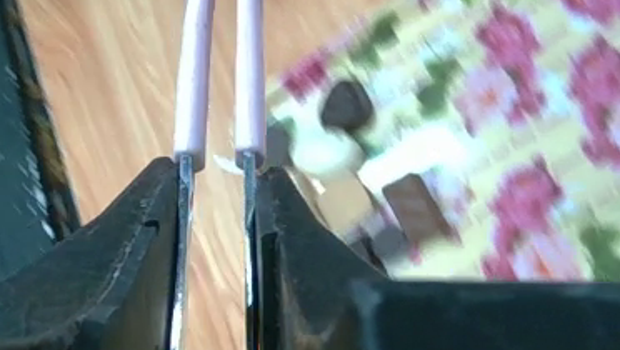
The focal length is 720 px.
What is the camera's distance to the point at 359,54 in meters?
0.41

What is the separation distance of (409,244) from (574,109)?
107 mm

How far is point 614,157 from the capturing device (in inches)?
14.19

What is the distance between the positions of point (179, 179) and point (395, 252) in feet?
0.83

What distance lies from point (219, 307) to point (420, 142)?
0.14 metres

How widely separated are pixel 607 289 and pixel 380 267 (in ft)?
1.14

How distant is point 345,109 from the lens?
39.7 centimetres

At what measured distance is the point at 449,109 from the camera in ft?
1.27

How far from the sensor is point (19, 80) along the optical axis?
489 millimetres

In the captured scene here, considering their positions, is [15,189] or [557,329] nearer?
[557,329]

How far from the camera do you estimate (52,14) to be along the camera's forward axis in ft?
1.60

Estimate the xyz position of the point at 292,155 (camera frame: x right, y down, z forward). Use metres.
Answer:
(-0.010, -0.011, 0.401)

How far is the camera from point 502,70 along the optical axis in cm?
38.3

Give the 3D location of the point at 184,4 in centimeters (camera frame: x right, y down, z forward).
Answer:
(-8.2, -11.1, 45.3)

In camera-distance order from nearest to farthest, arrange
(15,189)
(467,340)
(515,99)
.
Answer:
(467,340) → (515,99) → (15,189)

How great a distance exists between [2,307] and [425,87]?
33.8cm

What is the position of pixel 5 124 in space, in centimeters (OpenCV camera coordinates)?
(-21.1, -3.5, 47.9)

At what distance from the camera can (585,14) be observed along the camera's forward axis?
37.7cm

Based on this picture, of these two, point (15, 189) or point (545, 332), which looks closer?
point (545, 332)

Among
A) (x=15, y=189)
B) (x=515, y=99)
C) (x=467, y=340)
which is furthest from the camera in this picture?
(x=15, y=189)

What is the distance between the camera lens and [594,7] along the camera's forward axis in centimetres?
37.6

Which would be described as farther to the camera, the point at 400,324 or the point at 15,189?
the point at 15,189

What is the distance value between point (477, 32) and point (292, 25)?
0.358 feet
